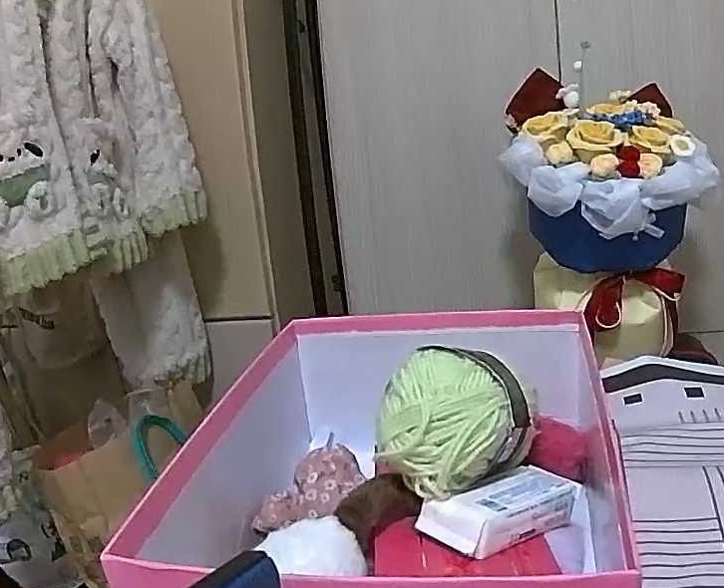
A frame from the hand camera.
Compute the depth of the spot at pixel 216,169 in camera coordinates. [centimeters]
129.7
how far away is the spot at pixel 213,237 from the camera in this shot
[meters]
1.336
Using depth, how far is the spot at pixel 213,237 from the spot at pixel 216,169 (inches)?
4.8
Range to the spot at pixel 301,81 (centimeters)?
133.7
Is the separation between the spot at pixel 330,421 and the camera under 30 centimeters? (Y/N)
N.
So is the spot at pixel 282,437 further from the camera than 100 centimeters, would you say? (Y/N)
N.
